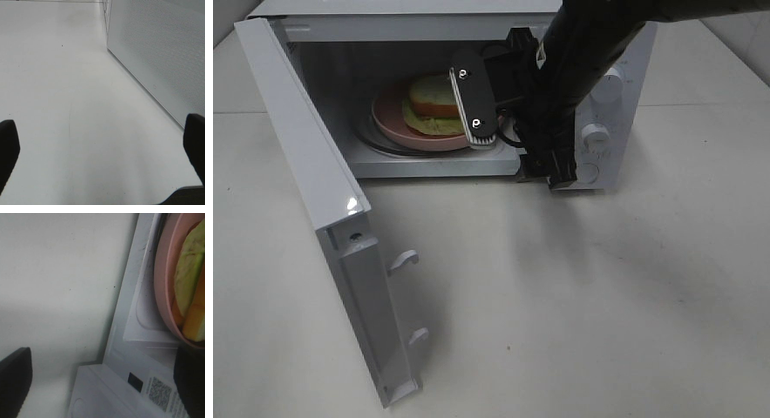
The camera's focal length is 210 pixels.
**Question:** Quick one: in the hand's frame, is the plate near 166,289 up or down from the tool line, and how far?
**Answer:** up by 11 mm

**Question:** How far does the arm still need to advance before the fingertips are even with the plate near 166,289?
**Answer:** 106 mm

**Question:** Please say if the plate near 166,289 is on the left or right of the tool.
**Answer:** right

